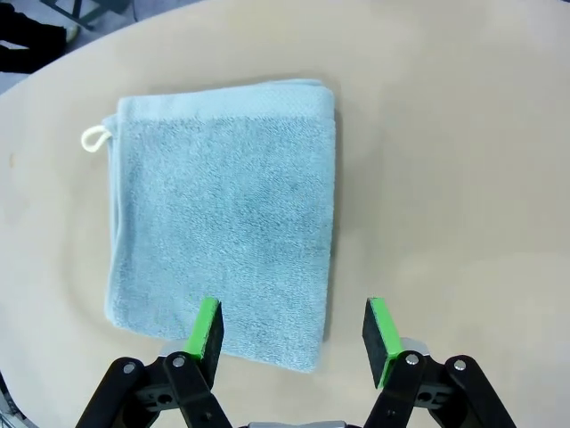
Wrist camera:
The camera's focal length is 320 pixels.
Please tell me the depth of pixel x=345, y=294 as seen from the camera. about 20.2 cm
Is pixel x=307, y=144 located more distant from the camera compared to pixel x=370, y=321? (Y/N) Y
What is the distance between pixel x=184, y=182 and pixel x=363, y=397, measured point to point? about 19.8 cm
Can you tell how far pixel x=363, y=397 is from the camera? about 20.8 cm
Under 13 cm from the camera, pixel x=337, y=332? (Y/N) N
